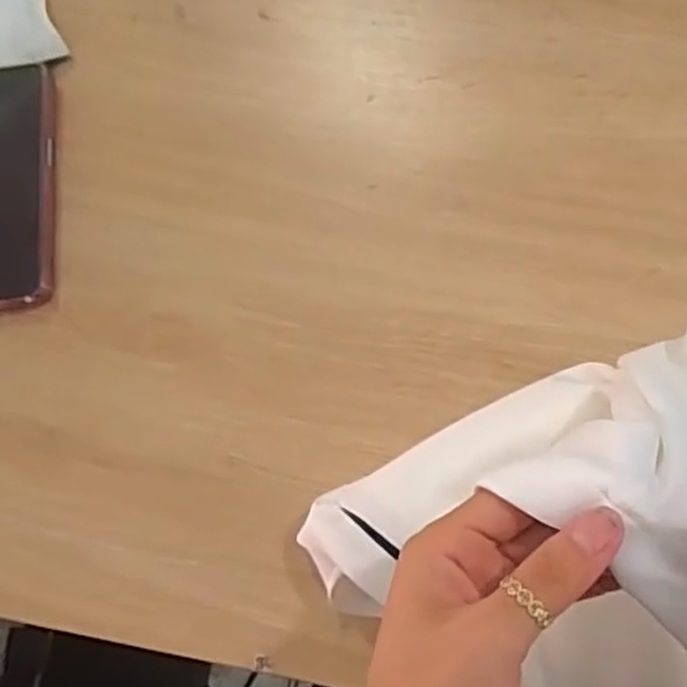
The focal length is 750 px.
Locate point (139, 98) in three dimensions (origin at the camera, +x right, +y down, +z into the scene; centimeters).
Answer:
(-12.3, -15.6, 52.2)

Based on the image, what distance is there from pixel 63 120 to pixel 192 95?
0.085 metres

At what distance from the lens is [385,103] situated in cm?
48.4

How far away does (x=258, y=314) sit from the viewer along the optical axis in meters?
0.456

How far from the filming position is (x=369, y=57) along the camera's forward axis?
0.496 meters

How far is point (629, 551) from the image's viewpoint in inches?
8.61

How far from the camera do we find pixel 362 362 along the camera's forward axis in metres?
0.428

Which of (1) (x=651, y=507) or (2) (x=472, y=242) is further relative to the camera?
(2) (x=472, y=242)

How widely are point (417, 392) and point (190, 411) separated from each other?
130mm

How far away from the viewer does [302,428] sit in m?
0.423

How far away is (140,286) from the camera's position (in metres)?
0.480

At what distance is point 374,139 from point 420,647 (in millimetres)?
337

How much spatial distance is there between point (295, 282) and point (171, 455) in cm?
12.0

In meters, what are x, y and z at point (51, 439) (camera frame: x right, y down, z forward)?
(-0.157, 0.056, 0.459)

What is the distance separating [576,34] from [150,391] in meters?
0.344

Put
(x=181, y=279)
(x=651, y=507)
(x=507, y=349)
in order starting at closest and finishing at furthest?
1. (x=651, y=507)
2. (x=507, y=349)
3. (x=181, y=279)

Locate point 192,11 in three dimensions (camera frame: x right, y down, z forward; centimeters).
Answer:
(-9.4, -22.2, 54.0)

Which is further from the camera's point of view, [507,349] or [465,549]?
[507,349]

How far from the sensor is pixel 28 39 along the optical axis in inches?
21.15

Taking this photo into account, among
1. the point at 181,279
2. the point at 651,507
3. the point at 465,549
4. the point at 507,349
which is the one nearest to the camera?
the point at 651,507

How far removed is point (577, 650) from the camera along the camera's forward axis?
31.1 centimetres

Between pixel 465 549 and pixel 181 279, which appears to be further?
pixel 181 279

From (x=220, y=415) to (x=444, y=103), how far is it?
0.237m
